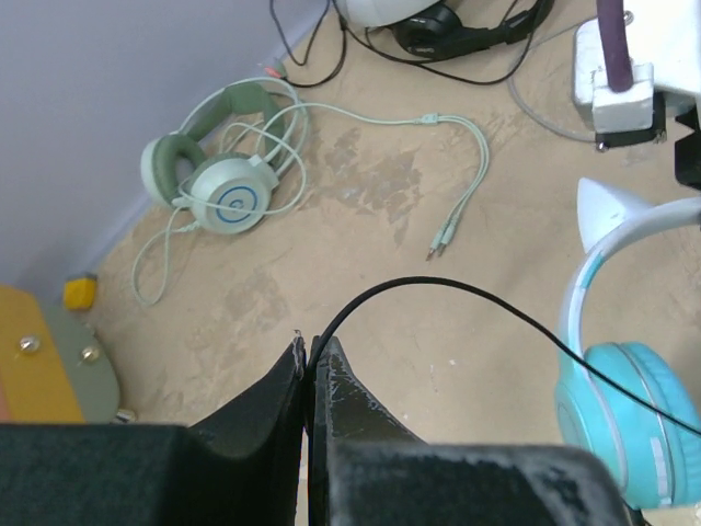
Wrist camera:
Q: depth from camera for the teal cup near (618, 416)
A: about 238 millimeters
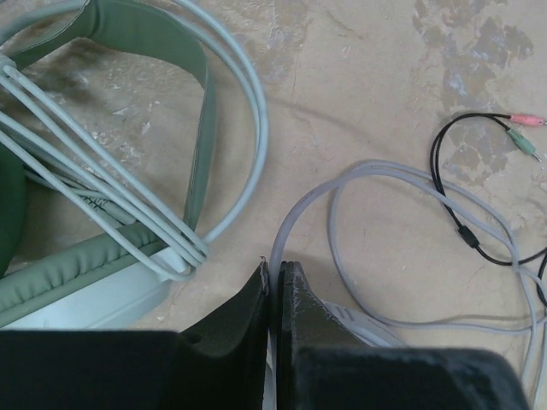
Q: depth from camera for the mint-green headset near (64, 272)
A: about 169 millimeters
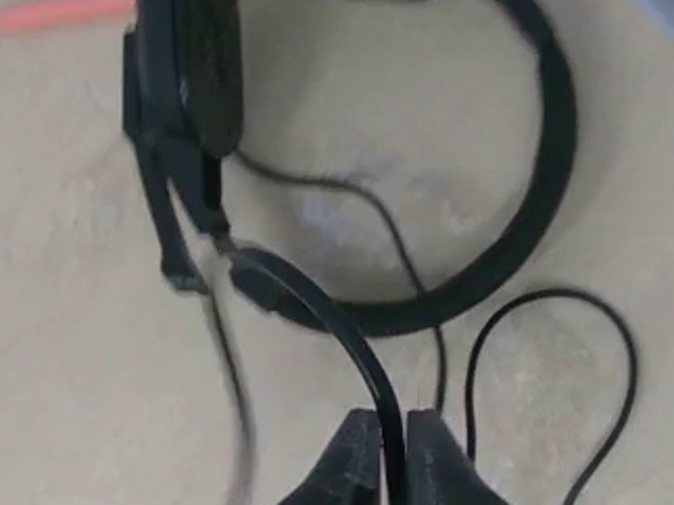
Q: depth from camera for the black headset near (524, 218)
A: about 347 millimeters
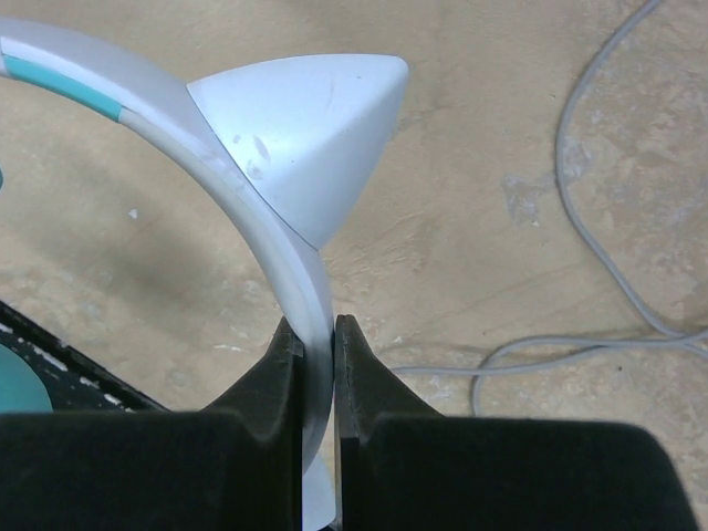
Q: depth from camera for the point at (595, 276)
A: about 307 millimeters
